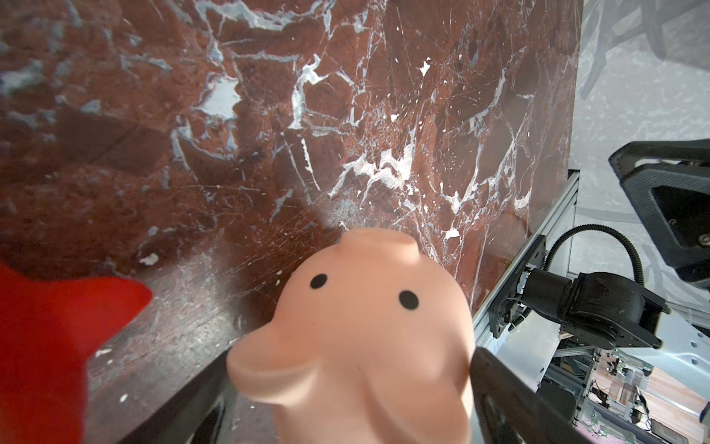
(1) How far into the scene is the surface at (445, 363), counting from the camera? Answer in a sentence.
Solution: The camera's distance to the surface at (445, 363) comes out to 8.5 centimeters.
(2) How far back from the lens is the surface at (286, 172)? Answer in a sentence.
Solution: The camera's distance to the surface at (286, 172) comes out to 14.7 centimeters.
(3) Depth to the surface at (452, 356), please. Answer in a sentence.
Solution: The distance from the camera to the surface at (452, 356) is 8.7 centimeters.
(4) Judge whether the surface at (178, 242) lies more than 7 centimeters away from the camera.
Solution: yep
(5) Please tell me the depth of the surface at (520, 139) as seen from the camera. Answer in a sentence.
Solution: The distance from the camera to the surface at (520, 139) is 33.9 centimeters.
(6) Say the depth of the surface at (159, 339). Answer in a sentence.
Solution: The photo places the surface at (159, 339) at a depth of 12.3 centimeters.
